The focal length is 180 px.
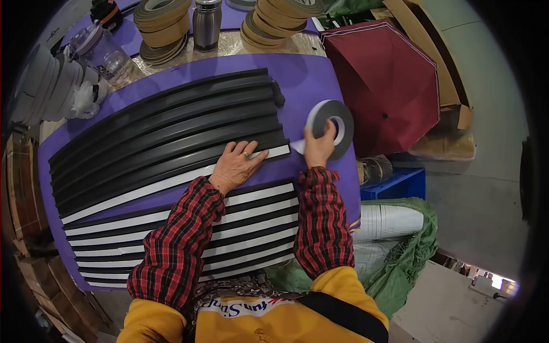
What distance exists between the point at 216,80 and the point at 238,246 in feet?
1.37

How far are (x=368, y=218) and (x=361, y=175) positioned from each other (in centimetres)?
38.5

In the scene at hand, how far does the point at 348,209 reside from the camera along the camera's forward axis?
1.688 feet

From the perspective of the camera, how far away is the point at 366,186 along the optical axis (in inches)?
39.23

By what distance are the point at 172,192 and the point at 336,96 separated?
54.7cm

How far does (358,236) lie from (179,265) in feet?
2.52

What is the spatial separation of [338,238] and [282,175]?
0.21 m

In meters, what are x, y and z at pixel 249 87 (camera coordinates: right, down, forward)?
(-0.039, -0.229, 0.387)

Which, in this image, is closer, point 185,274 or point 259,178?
point 185,274

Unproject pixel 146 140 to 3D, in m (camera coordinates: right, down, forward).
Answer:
(-0.290, -0.099, 0.348)

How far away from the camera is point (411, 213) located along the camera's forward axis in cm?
58.0

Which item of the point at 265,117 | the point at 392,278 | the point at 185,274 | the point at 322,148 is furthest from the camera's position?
the point at 392,278

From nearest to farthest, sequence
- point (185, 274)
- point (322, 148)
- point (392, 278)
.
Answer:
point (185, 274), point (322, 148), point (392, 278)

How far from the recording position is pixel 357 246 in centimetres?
88.8

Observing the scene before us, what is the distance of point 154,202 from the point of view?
0.36 m

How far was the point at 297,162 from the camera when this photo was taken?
0.45 meters

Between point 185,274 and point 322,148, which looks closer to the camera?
point 185,274

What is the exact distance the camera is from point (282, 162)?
1.473 feet

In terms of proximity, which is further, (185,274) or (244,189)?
(244,189)

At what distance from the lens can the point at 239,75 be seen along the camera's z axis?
376 mm

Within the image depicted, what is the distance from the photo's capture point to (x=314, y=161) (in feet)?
1.23

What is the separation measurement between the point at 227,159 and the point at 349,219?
1.378 ft

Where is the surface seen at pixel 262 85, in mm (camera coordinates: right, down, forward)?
(-7, -238, 393)
